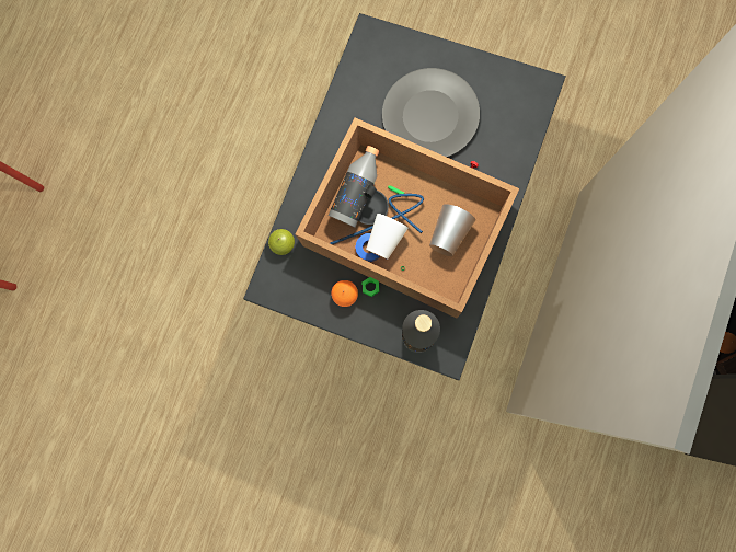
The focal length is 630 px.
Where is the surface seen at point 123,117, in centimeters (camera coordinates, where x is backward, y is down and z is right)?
(-237.2, -59.9, -92.5)

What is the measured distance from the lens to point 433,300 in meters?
1.377

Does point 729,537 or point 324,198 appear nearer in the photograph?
point 324,198

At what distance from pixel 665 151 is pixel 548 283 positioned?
0.871 meters

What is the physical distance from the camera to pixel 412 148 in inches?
55.74

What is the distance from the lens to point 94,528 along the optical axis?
2.116 metres

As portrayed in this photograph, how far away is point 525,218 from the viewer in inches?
87.85

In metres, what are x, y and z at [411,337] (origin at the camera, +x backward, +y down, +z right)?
(-1.256, 0.122, 0.086)

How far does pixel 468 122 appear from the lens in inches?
60.36

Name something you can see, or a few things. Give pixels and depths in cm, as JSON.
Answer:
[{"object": "plate", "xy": [432, 110], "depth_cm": 155.2}, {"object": "cup", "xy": [386, 236], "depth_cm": 141.5}]

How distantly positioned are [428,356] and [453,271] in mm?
207

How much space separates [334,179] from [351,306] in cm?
29.7

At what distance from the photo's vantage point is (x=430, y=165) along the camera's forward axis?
4.802 feet

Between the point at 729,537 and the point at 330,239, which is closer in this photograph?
the point at 330,239

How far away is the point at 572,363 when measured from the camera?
1.496 m

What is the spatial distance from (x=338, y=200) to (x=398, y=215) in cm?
14.6

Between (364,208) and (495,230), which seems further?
(364,208)

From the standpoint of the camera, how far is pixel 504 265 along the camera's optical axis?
220.6cm
